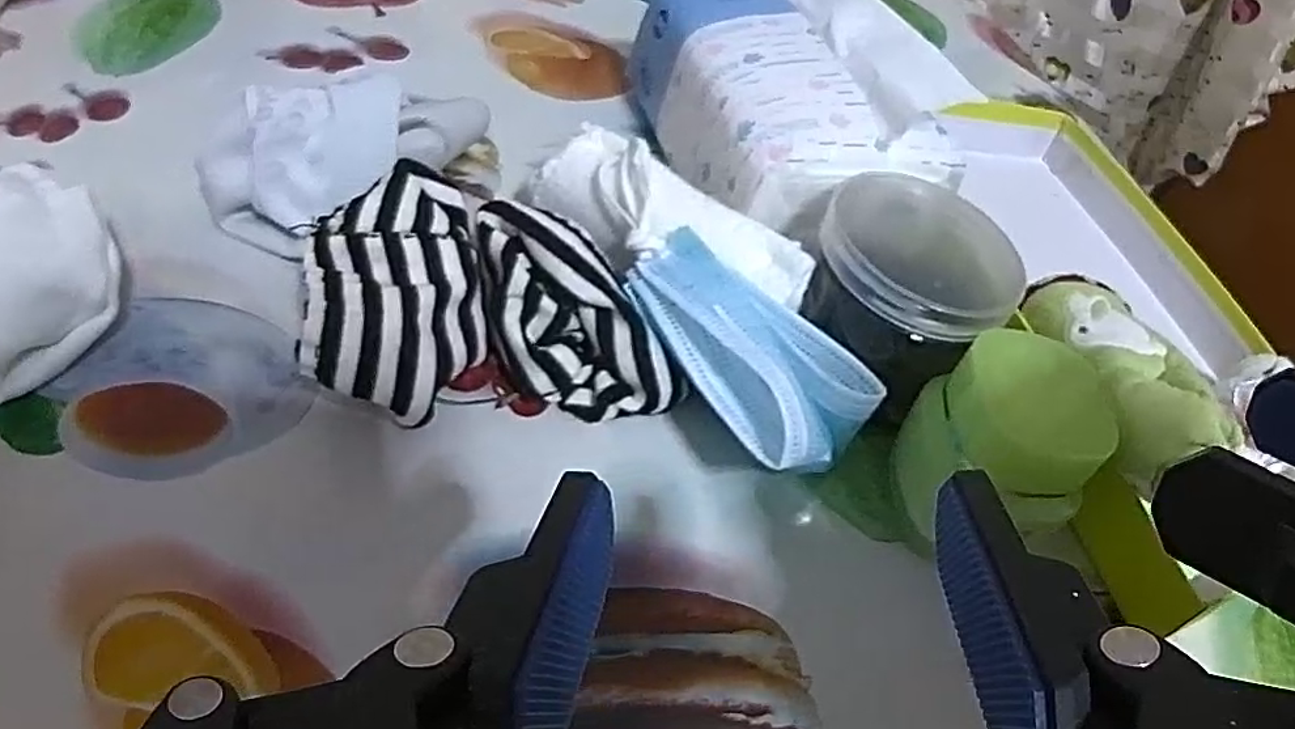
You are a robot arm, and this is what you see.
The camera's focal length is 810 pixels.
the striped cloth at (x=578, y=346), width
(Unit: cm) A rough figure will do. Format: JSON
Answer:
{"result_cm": 4}
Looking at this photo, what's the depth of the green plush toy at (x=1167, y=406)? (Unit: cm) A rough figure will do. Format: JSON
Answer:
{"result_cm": 23}
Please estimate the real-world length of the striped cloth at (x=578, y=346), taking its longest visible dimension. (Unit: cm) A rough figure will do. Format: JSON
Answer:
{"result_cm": 8}
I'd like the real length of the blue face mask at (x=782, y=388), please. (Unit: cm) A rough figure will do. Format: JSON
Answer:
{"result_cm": 8}
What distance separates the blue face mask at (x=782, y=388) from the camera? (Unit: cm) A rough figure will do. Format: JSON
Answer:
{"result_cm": 21}
